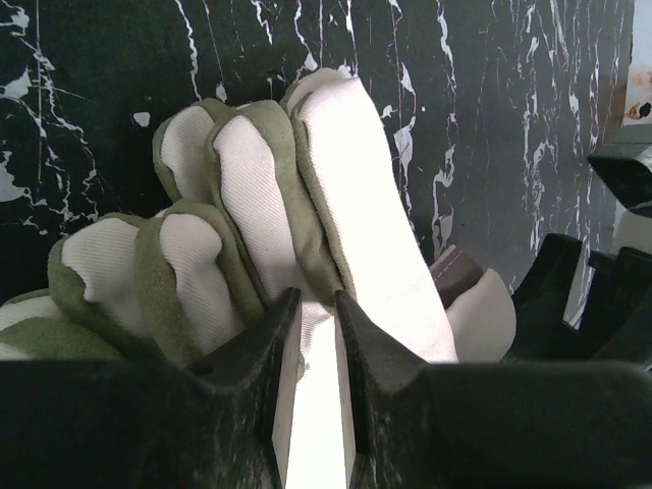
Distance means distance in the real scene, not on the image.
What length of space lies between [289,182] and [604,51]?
41.5cm

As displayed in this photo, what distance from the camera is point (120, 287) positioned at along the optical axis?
0.317 ft

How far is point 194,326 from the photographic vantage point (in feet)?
0.332

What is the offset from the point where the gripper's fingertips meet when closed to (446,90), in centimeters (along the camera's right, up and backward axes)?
(6.8, 10.2, -5.9)

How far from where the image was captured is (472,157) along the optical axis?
238mm

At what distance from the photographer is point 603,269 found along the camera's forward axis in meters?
0.208

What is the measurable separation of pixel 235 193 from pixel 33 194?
0.161ft

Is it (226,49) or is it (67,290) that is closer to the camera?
(67,290)

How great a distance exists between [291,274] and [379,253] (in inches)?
1.36

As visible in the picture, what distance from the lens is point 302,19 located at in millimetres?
141

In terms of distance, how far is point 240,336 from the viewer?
9.7cm

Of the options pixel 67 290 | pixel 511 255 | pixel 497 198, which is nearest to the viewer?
pixel 67 290

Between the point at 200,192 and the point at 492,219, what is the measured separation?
0.217m

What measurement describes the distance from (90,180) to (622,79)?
0.539 m

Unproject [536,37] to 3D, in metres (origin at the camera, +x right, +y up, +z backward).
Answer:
(0.150, 0.145, -0.272)

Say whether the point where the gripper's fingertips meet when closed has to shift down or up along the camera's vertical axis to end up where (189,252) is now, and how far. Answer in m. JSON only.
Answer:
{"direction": "up", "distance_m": 0.018}

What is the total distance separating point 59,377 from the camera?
33 mm

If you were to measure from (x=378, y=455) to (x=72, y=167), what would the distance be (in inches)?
3.87

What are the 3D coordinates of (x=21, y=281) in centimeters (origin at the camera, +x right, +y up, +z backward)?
(-7.4, -0.8, -9.8)

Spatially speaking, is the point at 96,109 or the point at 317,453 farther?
the point at 317,453

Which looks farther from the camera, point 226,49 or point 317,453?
point 317,453

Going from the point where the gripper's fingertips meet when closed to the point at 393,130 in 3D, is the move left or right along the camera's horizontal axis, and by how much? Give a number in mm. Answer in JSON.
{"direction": "right", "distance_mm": 36}

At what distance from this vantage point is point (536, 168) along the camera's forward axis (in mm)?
307

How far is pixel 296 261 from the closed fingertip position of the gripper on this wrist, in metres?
0.026

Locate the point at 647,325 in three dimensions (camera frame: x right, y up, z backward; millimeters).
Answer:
(136, -32, -162)

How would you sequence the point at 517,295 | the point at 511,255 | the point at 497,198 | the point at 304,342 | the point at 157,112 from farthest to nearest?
1. the point at 511,255
2. the point at 497,198
3. the point at 517,295
4. the point at 304,342
5. the point at 157,112

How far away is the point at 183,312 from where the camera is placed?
9.9 cm
